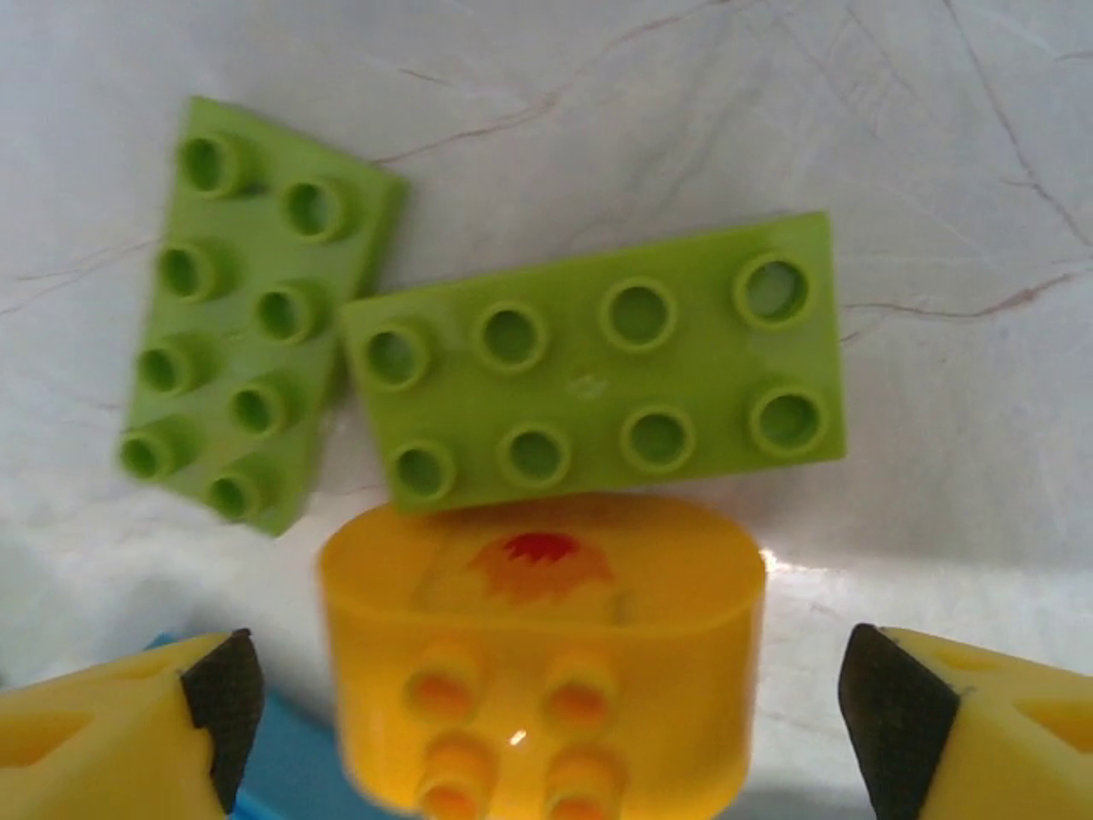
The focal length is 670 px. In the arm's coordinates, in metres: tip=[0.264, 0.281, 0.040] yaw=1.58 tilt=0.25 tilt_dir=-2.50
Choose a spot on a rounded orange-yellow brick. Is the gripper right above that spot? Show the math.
Rounded orange-yellow brick: at (538, 641)
Where the gripper would land: (549, 665)
Gap right in the image ≈ 0.000 m
Gap up in the image ≈ 0.012 m
Image right, in the arm's axes = (cos(yaw), sin(yaw)) = (cos(1.58), sin(1.58)) = (-0.009, 1.000)
Image up, in the arm's axes = (-sin(yaw), cos(yaw)) = (-1.000, -0.009)
Move = gap right * image right + gap up * image up = 0.000 * (-0.009, 1.000) + 0.012 * (-1.000, -0.009) = (-0.012, 0.000) m
Target = tip + move = (0.264, 0.281) + (-0.012, 0.000) = (0.252, 0.281) m
Distance to move = sqrt((-0.012)^2 + 0.000^2) = 0.012 m
Lined up (within 0.02 m)? 0.012 < 0.02, so yes
